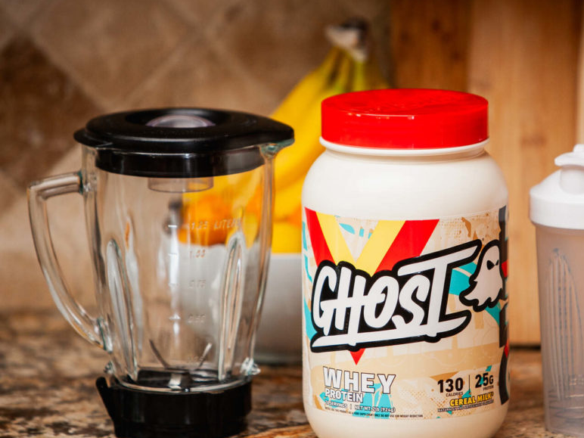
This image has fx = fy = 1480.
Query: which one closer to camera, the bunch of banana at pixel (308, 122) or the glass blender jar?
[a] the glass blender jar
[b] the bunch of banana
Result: a
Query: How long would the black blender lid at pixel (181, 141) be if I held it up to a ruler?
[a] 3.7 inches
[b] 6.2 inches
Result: b
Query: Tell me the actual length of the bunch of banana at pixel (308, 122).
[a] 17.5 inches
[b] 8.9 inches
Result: b
